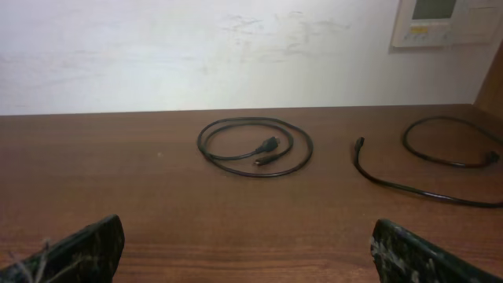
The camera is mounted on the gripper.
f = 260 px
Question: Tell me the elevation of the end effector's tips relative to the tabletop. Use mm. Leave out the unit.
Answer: 172

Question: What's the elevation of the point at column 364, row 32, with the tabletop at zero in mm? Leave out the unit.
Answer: 173

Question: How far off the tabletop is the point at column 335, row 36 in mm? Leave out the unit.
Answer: 166

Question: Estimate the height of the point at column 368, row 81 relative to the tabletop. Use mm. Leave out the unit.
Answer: 63

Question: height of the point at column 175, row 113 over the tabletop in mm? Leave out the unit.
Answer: 0

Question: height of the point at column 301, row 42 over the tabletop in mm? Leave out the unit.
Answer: 155

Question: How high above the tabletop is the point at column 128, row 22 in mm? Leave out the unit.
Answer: 205

